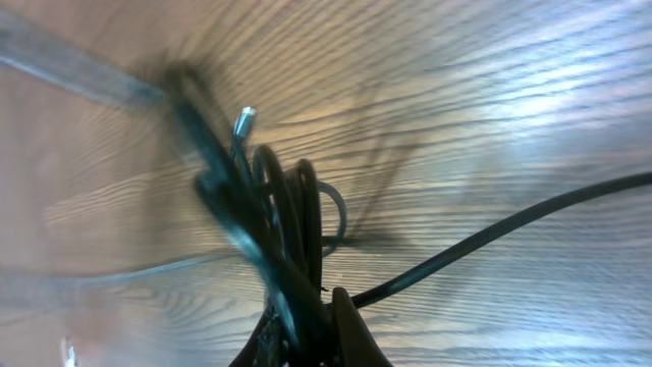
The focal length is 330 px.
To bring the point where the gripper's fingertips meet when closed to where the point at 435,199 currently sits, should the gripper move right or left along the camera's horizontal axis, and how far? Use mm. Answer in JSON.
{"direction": "right", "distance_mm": 72}

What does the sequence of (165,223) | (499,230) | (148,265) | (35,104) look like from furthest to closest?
(35,104) > (148,265) > (165,223) > (499,230)

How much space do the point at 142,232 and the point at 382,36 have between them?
0.416m

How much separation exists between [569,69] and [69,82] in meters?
0.678

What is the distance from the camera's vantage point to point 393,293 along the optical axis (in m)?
0.240

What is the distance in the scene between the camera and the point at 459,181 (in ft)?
0.664

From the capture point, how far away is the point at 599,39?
6.14 inches

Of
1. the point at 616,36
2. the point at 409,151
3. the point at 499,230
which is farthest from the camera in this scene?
the point at 409,151

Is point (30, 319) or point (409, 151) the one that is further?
point (30, 319)

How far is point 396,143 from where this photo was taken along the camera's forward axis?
8.77 inches

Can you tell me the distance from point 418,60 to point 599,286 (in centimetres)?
15.9

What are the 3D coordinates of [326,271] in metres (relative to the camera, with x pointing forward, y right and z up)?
(0.275, 0.003, -0.075)

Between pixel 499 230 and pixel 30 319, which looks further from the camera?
pixel 30 319

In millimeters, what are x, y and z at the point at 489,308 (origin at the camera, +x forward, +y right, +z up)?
(202, 102, -78)

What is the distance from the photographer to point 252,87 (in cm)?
29.6

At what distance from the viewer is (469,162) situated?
0.198 metres

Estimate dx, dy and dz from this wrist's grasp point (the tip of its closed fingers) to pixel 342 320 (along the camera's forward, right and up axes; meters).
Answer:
(-0.023, 0.004, 0.005)

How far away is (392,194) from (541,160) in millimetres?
90

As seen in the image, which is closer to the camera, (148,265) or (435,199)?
(435,199)

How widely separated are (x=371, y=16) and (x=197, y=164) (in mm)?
239

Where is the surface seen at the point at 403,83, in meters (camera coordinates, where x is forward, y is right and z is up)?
(0.214, 0.052, 0.064)

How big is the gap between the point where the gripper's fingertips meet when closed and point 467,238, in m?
0.141

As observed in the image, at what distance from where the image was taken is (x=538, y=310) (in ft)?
0.611

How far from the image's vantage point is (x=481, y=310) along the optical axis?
20.5 cm

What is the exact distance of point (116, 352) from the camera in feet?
1.929

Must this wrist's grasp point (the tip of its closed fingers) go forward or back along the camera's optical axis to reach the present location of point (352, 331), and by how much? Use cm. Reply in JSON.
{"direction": "back", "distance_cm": 2.8}

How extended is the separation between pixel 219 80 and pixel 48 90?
0.514m
